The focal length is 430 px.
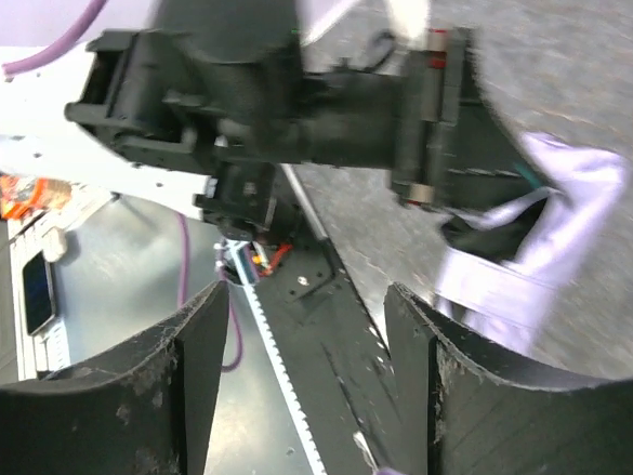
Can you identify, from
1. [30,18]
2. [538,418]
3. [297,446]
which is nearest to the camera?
[538,418]

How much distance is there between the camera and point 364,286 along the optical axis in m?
0.47

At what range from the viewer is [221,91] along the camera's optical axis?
0.19 metres

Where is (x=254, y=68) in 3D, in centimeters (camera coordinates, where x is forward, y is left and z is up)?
(17.7, 2.6, 7.0)

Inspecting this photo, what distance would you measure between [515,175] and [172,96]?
0.20 m

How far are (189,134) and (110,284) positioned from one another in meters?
0.51

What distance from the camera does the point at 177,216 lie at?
643 millimetres

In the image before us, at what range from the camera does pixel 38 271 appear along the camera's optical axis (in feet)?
2.50

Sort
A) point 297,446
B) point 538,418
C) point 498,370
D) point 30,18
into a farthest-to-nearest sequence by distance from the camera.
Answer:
1. point 30,18
2. point 297,446
3. point 498,370
4. point 538,418

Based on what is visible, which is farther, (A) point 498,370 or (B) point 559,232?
(B) point 559,232

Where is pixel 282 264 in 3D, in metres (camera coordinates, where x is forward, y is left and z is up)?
(0.521, 0.041, -0.033)

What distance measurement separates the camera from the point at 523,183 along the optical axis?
0.801 ft

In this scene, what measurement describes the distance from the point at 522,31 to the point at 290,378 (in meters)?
0.47

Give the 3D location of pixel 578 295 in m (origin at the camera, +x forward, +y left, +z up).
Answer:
(0.376, -0.233, -0.052)

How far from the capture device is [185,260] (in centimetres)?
60.9

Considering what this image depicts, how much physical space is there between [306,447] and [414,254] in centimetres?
23.5

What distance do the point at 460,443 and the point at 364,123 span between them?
19.4 centimetres

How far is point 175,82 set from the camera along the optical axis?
0.21m

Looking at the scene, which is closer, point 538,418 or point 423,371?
point 538,418

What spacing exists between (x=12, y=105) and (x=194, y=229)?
0.36 m

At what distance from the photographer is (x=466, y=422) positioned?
71 mm

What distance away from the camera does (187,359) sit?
0.317 ft
